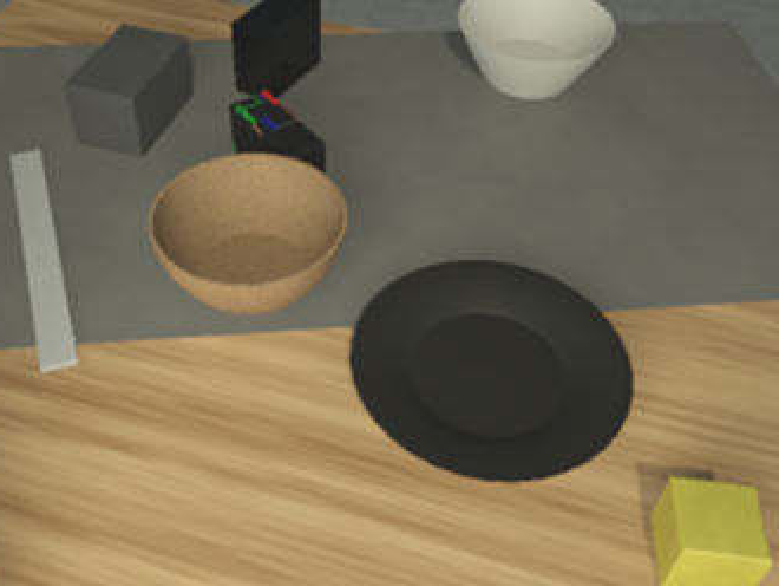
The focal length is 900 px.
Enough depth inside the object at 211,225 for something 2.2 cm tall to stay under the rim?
Yes.
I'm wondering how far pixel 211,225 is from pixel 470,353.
~17.5 cm.
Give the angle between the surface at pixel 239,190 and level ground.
~66°.
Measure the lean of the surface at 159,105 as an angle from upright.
~0°.
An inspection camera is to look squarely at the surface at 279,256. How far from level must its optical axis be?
~90°.
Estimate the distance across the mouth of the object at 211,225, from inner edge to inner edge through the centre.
~10.5 cm.
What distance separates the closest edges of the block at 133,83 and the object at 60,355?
~2.5 cm.
